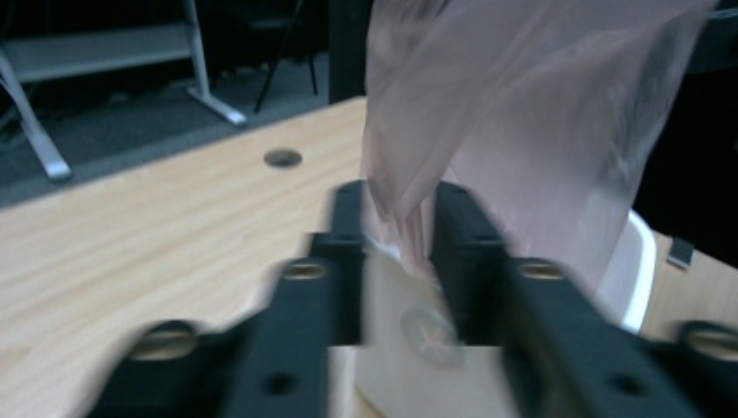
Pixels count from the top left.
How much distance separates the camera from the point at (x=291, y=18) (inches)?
72.7 in
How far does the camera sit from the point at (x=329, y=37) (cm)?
150.5 cm
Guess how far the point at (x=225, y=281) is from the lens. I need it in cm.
33.0 cm
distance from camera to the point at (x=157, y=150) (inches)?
63.7 in
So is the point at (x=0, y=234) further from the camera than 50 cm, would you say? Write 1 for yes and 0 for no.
0
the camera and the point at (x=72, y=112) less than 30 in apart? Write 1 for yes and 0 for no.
0
